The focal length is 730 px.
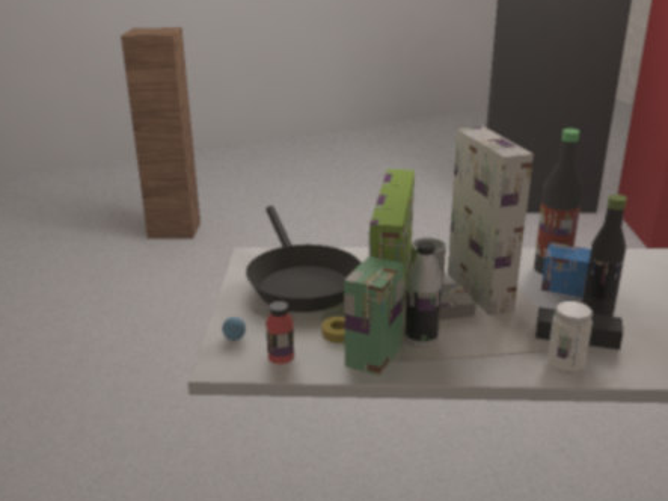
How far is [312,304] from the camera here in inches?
54.95

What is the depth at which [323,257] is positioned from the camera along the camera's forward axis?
158.1 cm

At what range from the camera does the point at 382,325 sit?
118.8 centimetres

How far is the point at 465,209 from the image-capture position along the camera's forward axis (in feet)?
4.710

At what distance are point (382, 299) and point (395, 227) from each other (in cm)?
14.4

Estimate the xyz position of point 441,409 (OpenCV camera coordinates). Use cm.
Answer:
(32.2, 47.9, 221.3)

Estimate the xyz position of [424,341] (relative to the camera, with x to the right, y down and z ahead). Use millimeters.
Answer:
(159, 161, 1294)

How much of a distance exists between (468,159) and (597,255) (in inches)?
11.55

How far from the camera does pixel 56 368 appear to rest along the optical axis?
2.409 m

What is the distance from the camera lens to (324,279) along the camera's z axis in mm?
1529

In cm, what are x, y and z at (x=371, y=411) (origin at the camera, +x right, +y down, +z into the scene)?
(11.3, 48.4, 220.7)

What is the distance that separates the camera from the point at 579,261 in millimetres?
1440

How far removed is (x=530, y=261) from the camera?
1.613 m

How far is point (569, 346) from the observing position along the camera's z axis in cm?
121.2

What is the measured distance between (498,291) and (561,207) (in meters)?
0.239

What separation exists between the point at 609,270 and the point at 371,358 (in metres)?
0.480
